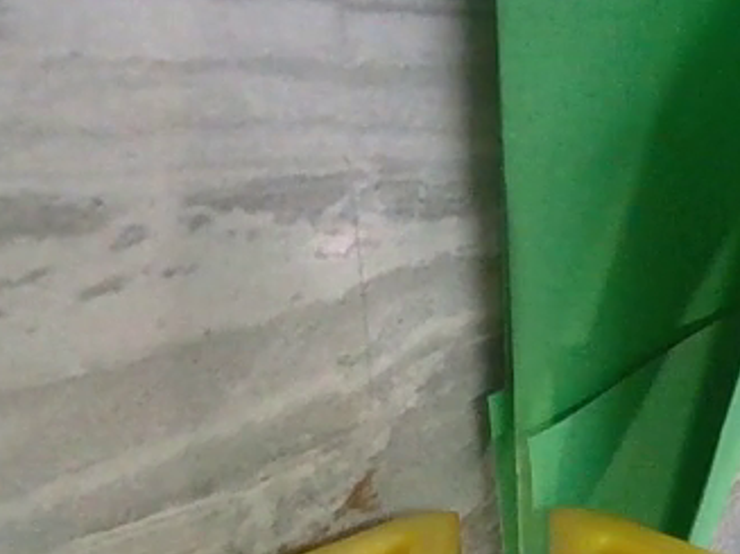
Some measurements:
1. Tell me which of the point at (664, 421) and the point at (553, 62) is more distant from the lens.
point at (664, 421)
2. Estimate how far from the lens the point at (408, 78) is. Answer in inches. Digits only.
3.0
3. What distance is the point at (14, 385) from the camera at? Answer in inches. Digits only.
2.6
